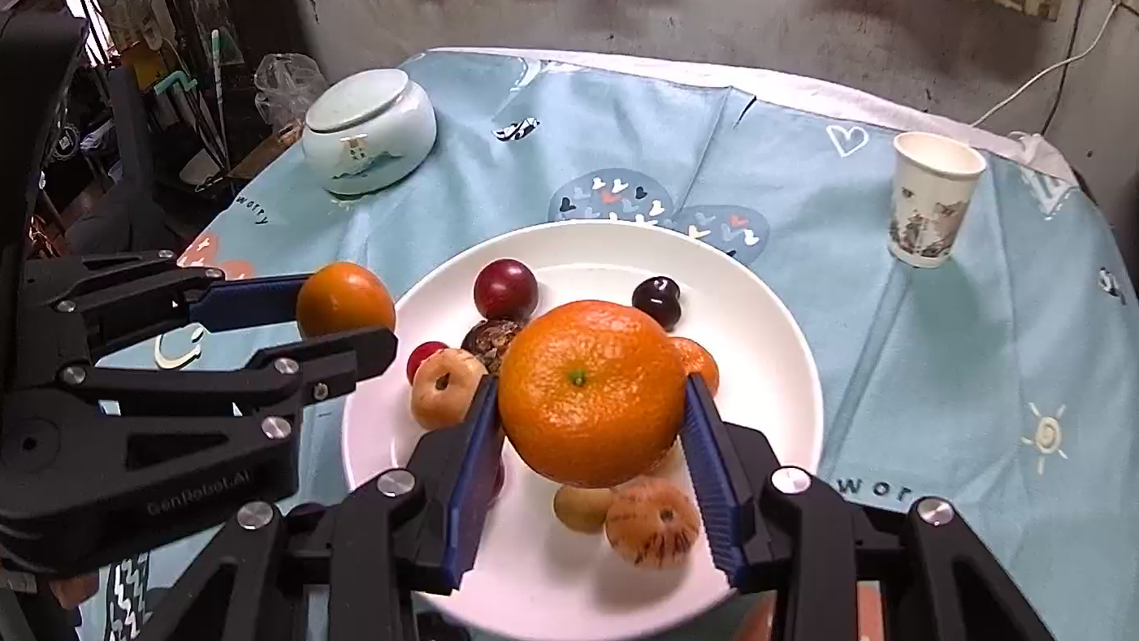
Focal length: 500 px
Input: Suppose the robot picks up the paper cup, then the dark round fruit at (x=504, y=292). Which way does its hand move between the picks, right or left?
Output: left
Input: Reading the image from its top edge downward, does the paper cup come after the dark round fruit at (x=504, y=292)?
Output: no
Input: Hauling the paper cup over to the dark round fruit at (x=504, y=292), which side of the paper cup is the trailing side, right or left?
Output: right
